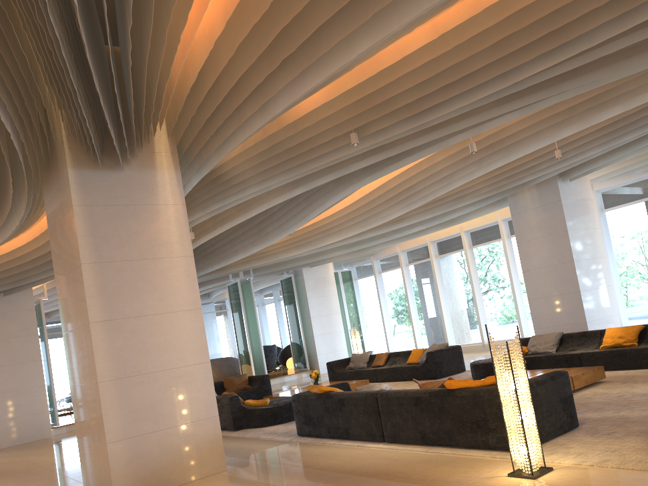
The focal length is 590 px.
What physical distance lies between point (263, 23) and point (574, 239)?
351 inches

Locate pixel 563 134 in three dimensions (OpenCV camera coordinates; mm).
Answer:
(3454, -1562, 8498)

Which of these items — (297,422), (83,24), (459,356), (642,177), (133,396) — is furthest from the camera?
(642,177)

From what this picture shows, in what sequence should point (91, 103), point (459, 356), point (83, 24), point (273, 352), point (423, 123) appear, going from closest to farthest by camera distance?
point (83, 24) < point (91, 103) < point (423, 123) < point (459, 356) < point (273, 352)

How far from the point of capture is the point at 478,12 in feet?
17.6

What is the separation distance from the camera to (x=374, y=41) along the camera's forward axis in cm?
469

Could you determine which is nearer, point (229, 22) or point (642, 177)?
point (229, 22)

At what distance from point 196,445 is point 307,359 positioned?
12754 millimetres

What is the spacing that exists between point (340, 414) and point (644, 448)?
139 inches

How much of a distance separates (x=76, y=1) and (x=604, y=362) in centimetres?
834

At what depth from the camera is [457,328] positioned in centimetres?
1766

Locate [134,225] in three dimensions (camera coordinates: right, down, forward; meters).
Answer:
(-2.11, -0.18, 6.71)

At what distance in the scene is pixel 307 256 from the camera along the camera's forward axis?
17895mm

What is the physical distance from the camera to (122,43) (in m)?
5.72

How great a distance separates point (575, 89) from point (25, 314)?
13.3 m

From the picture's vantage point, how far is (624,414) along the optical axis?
573cm

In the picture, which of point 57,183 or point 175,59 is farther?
point 57,183

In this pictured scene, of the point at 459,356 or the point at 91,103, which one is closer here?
the point at 91,103

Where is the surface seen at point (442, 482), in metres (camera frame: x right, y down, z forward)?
(0.96, 1.93, 4.63)

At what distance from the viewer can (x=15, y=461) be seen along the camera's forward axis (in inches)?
430

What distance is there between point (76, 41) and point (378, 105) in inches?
130

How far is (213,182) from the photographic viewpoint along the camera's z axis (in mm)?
8904

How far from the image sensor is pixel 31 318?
48.1ft
